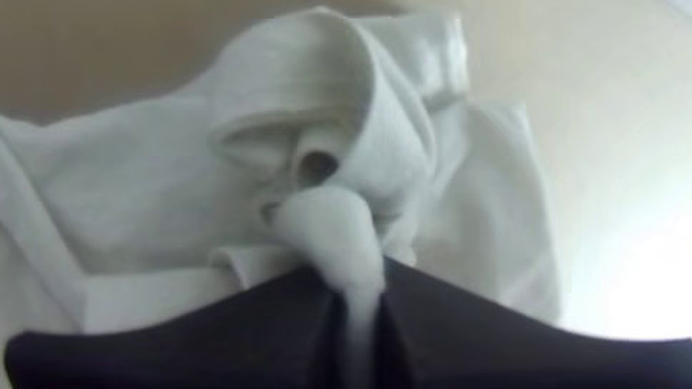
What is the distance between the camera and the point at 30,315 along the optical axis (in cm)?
17.3

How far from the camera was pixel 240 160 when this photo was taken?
14.4 centimetres

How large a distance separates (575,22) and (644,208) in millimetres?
134

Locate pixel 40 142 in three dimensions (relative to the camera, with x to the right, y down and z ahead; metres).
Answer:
(-0.115, -0.017, 0.160)

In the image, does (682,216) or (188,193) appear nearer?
(188,193)

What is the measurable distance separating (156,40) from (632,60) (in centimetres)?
26.8

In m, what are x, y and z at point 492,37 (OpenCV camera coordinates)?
(0.073, -0.076, 0.228)

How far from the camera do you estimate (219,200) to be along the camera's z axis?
0.531 feet

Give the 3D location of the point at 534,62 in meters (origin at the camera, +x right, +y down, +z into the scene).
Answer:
(0.098, -0.067, 0.238)

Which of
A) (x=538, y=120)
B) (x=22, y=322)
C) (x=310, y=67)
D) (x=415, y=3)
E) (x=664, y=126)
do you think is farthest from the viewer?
(x=664, y=126)

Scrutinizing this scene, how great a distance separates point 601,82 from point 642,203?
0.298 feet

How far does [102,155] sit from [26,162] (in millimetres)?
33

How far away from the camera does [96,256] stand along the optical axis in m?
0.164

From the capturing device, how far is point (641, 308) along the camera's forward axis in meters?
0.304

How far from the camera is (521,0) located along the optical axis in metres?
0.229

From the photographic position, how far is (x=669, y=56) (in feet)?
0.897

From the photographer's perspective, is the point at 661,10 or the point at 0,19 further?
the point at 661,10

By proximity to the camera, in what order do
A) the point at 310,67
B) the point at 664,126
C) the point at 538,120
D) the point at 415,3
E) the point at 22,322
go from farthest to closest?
the point at 664,126 > the point at 538,120 > the point at 415,3 > the point at 22,322 > the point at 310,67

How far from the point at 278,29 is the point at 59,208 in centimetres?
10.4

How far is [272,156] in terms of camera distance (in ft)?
0.467

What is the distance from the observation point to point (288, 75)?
0.468 feet

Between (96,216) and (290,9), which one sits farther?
(290,9)

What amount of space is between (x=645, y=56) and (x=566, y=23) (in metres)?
0.074
